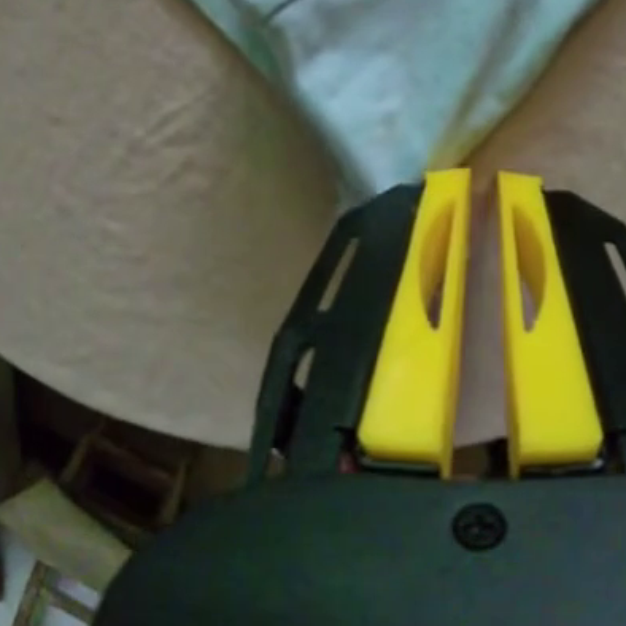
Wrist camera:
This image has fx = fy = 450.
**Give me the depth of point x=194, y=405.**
24.0 centimeters

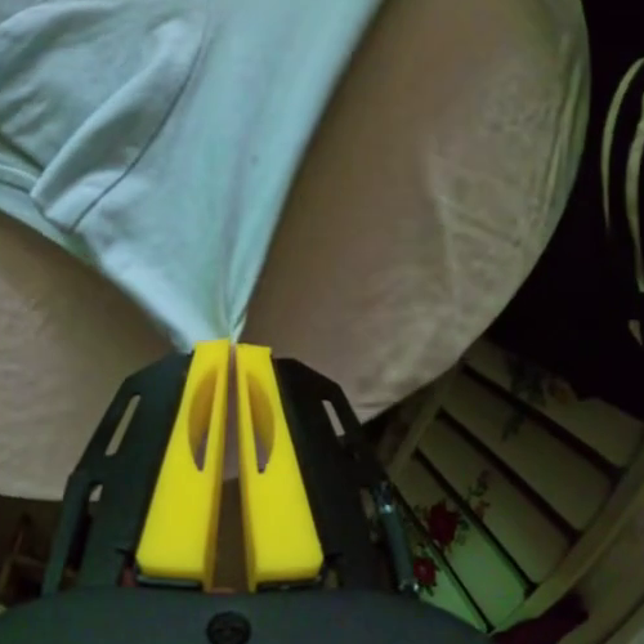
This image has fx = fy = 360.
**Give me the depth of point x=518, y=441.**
66.7 centimeters

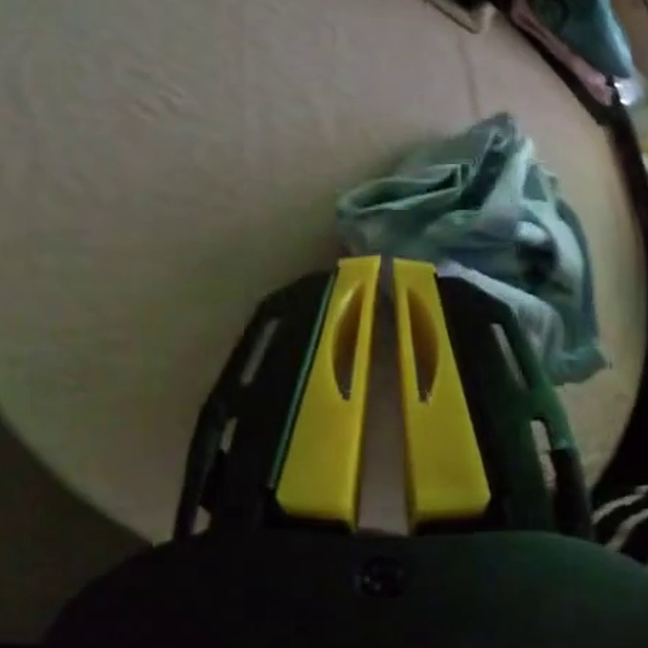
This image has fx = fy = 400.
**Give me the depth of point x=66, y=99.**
17.9 centimeters

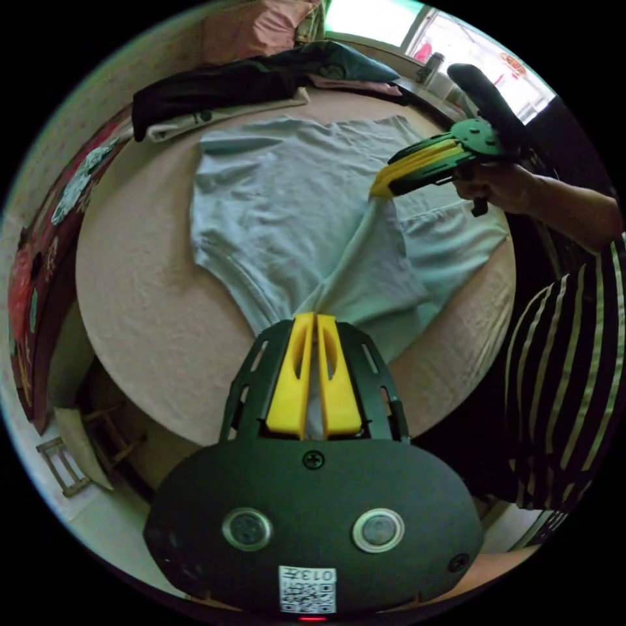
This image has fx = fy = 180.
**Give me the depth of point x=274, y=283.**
16.7 centimeters

